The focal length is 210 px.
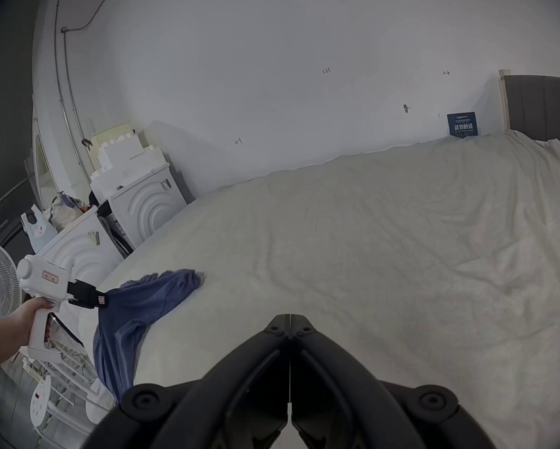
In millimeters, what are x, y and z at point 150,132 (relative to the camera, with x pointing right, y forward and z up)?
(-1094, 1419, 764)

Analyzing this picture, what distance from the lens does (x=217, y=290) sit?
16.40 inches

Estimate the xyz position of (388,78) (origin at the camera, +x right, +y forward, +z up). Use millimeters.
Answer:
(511, 749, 710)

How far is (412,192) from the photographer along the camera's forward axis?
0.447m

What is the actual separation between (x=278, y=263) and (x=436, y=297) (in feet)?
0.978

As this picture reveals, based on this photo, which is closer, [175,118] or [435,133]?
[435,133]

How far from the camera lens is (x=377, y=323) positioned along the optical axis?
0.230m

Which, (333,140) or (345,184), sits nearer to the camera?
(345,184)

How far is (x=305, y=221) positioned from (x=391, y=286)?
29.4cm

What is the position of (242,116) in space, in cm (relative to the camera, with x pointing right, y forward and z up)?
(-23.2, 112.5, 64.1)

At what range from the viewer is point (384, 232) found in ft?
1.212

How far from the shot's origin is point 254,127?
3.732 ft

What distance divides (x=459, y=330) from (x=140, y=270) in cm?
91.9

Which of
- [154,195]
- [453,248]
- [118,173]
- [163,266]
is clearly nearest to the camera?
[453,248]

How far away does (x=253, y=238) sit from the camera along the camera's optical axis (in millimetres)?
552

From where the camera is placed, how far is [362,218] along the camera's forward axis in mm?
441

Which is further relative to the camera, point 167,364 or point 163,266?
point 163,266

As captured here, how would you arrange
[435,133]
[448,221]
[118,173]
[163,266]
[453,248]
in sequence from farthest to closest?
[118,173] → [435,133] → [163,266] → [448,221] → [453,248]

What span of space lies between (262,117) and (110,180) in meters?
1.016

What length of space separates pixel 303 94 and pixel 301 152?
32.2 centimetres

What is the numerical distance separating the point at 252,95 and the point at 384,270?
1.141m

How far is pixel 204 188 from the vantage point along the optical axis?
1525 mm

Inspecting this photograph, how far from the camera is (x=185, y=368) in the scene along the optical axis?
0.265m
